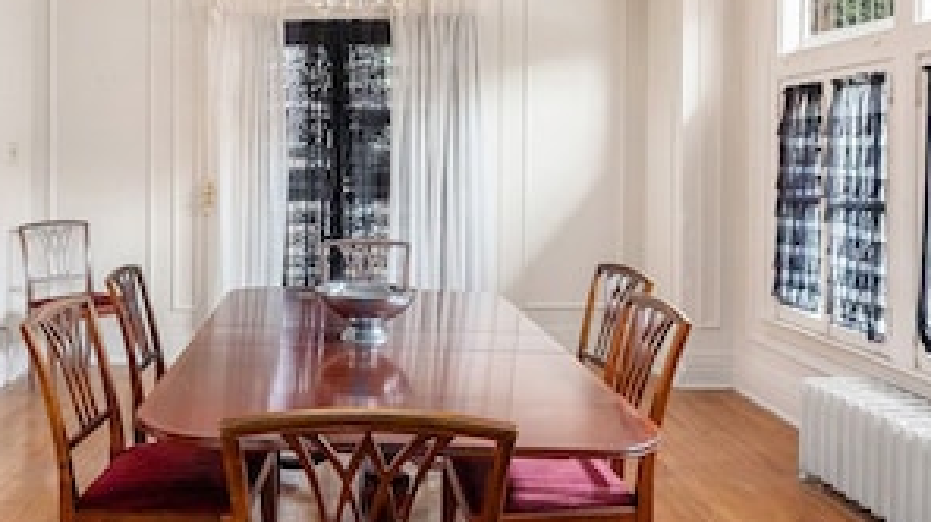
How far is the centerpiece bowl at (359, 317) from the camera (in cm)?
277.1
